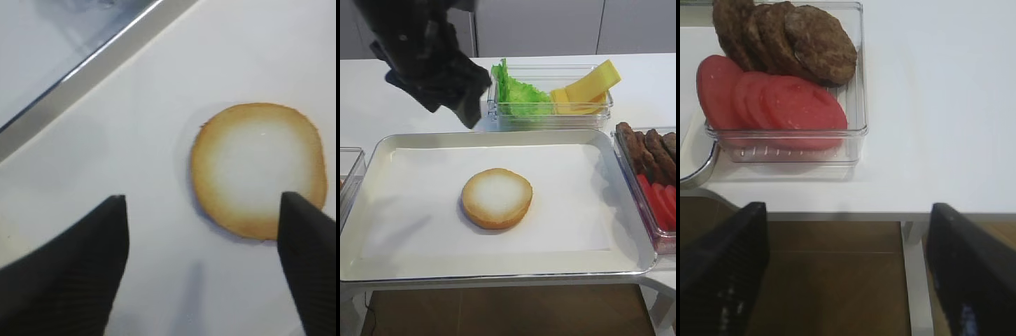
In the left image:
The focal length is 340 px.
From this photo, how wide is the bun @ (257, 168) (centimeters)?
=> About 9.2 cm.
